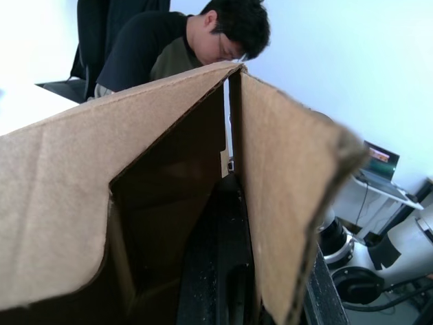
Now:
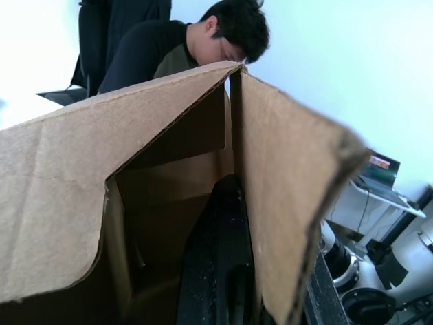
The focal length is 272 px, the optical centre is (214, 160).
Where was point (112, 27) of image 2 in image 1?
[111, 16]
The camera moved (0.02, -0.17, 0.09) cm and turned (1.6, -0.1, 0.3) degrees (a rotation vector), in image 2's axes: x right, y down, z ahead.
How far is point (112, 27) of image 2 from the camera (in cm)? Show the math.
In image 1: (111, 16)
Lens distortion: small
Without the rotation = (111, 16) rotated by (-1.6, 0.1, -0.3) degrees = (112, 26)
Disparity in y = 26 - 27 = -1 px, too small to triangulate
Depth by eye ≈ 103.6 cm
